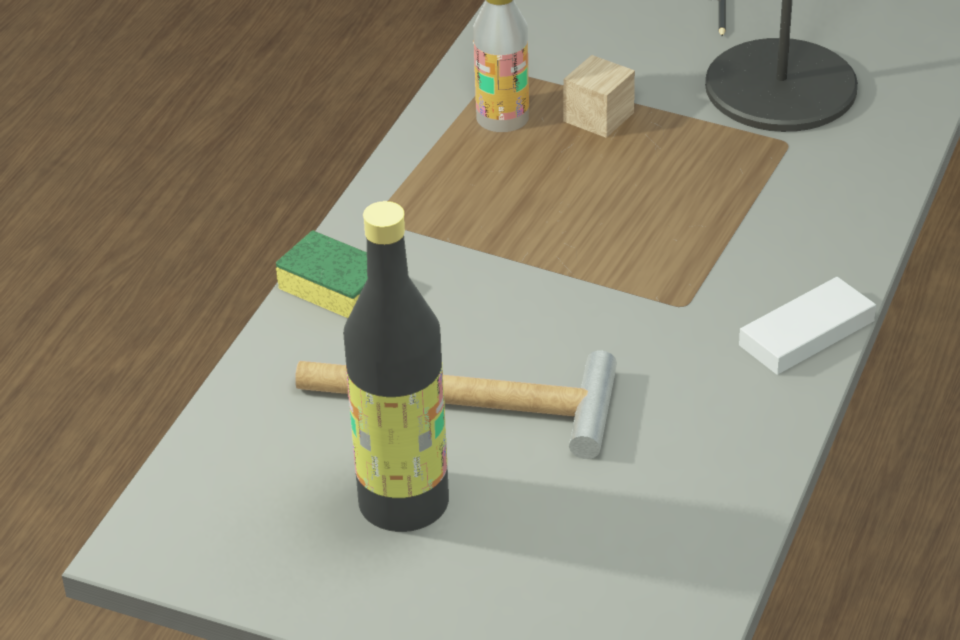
A string stretched from the hammer located at (510, 396) to the spot at pixel (475, 633) would measure 25 centimetres.
Looking at the sponge located at (324, 272) and the spot at pixel (458, 17), the camera sits closer to the sponge located at (324, 272).
As the crow flies, the sponge located at (324, 272) to the bottle located at (395, 386) is 34 centimetres.
The camera sees the hammer located at (510, 396) at a depth of 193 centimetres.
The depth at the bottle located at (395, 386) is 173 centimetres.
The actual distance between the spot at pixel (741, 522) and the box located at (807, 325) is close to 23 centimetres.
Going straight from the spot at pixel (458, 17) to the spot at pixel (656, 309) covers 191 centimetres.
